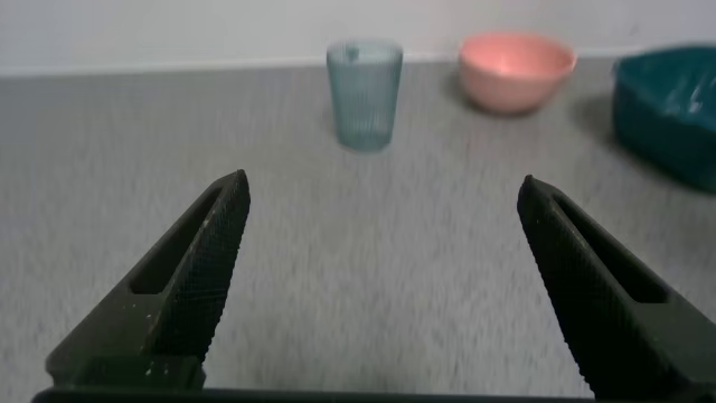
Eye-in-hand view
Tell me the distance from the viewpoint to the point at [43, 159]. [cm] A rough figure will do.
About 46 cm.
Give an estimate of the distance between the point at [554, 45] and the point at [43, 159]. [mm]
Straight line: 690 mm.
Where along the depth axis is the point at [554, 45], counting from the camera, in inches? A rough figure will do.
Roughly 19 in from the viewpoint.
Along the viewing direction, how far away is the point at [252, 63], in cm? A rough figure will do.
Its depth is about 65 cm.
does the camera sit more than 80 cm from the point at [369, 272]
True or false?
false
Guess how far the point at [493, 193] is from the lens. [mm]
Maybe 392 mm.
